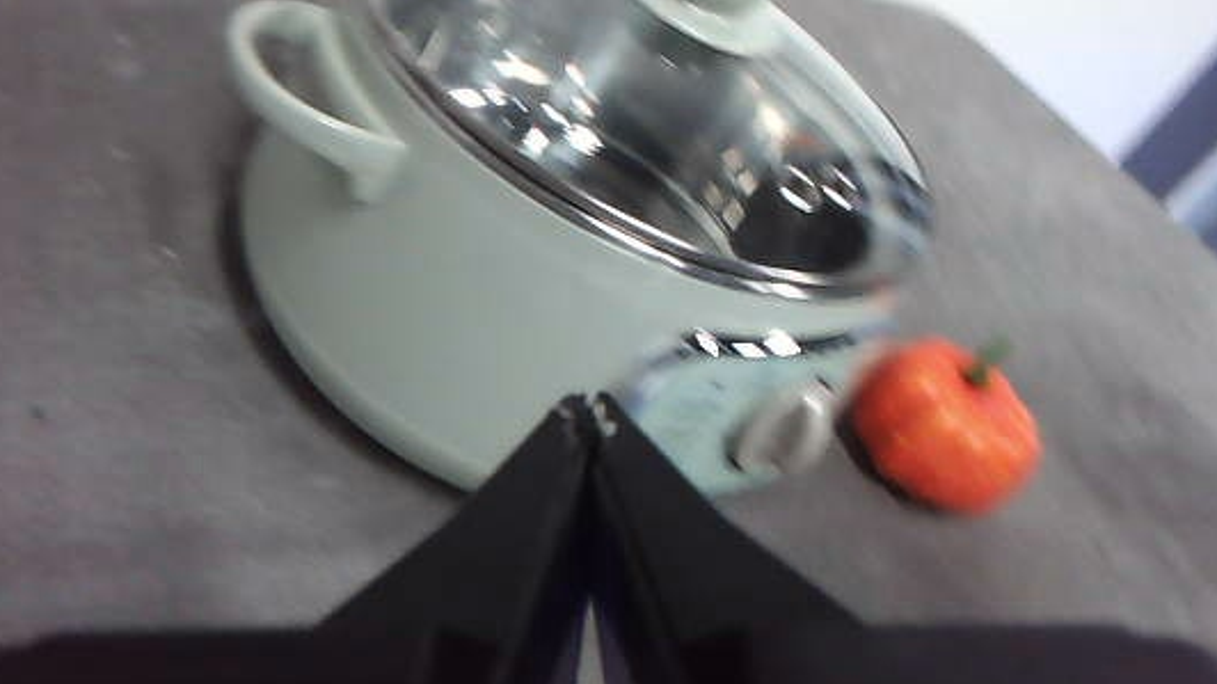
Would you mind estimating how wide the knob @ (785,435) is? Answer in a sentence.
I'd say 3.8 centimeters.
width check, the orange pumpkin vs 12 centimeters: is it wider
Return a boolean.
false
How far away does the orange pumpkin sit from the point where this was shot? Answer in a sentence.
It's about 46.3 centimeters away.
